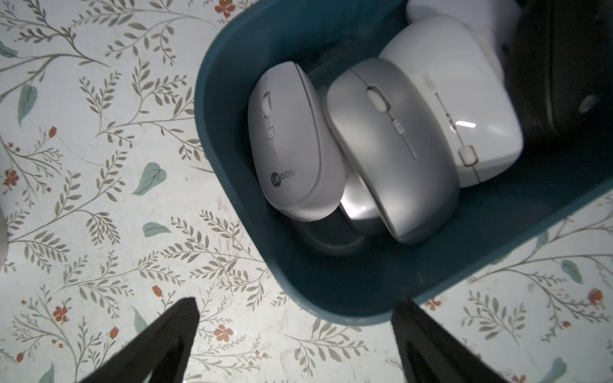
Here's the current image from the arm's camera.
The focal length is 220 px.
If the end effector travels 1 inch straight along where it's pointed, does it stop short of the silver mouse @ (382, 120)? yep
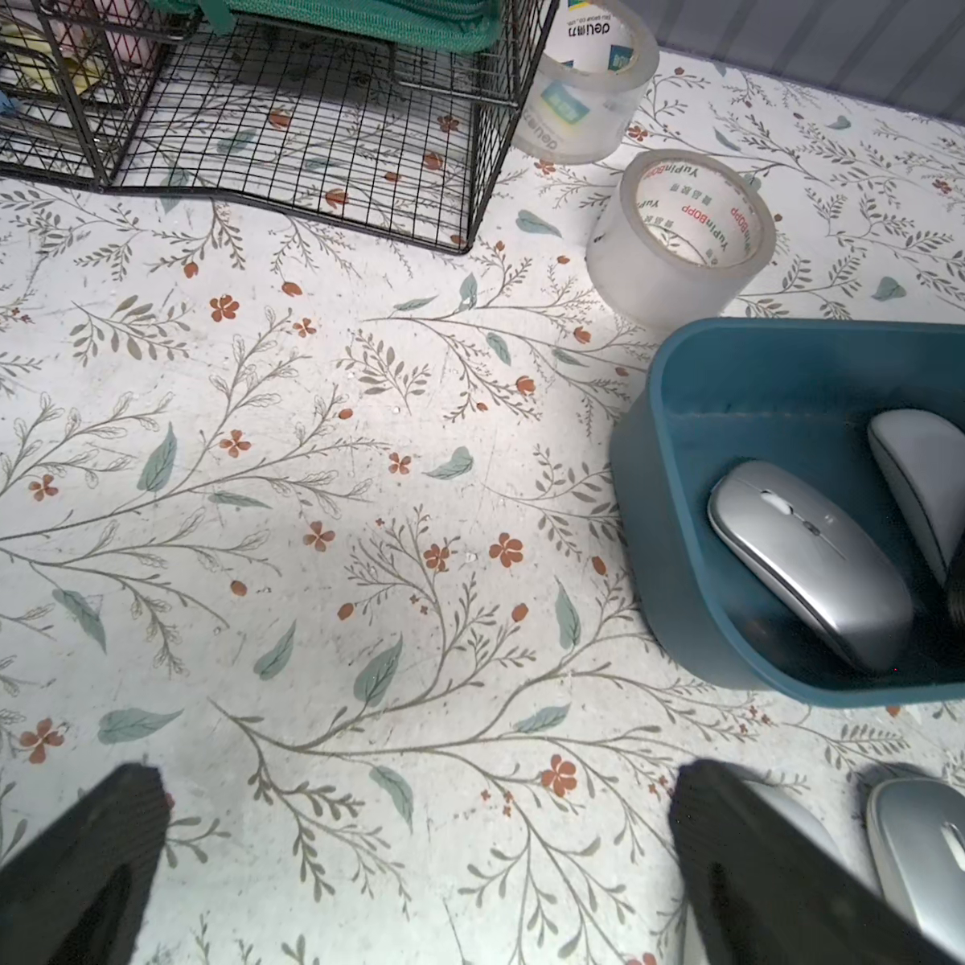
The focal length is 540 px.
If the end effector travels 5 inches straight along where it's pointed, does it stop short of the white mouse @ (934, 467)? yep
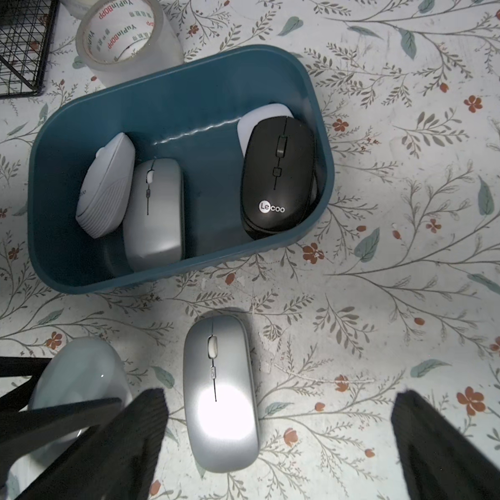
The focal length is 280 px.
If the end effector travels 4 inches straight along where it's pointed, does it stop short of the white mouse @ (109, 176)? yep
